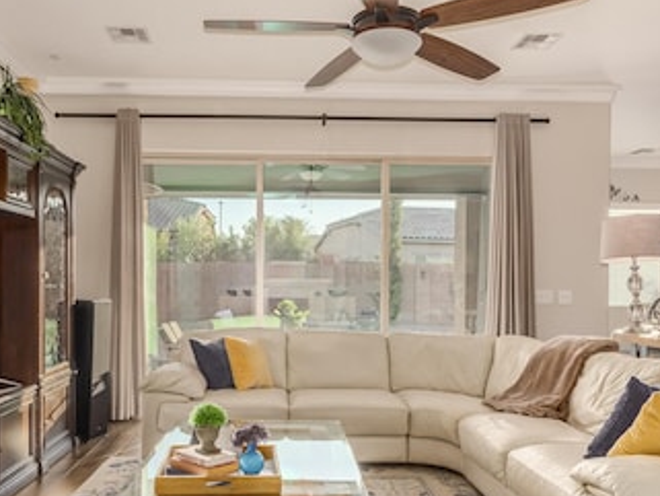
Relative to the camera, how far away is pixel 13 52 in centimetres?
477

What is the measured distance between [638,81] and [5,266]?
5.02m

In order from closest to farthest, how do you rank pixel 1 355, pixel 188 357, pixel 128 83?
pixel 1 355, pixel 188 357, pixel 128 83

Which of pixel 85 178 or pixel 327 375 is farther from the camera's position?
pixel 85 178

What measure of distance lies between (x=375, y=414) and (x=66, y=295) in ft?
7.33

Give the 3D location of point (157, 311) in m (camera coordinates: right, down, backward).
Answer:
(-1.50, 0.56, -5.56)

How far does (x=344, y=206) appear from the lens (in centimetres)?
578

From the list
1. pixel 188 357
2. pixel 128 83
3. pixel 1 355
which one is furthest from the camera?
pixel 128 83

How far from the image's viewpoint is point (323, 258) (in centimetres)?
574

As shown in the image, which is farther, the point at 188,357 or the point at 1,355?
the point at 188,357

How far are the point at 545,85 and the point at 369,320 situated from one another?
245 cm

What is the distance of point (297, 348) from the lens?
462cm

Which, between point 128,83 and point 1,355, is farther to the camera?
point 128,83

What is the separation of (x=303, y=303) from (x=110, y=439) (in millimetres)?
1958

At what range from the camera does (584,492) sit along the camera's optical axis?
2.41 m

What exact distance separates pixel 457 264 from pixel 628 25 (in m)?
2.24

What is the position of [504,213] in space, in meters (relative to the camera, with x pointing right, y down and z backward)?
(1.44, -0.28, -5.64)

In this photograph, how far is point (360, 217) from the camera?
5.79 m

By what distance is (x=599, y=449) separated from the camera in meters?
2.73

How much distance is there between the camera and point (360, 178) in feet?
18.9

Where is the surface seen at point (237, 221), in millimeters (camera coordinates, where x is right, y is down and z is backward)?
(-817, -225, -5685)

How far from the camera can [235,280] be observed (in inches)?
222

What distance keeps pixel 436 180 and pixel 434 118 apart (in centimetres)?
52
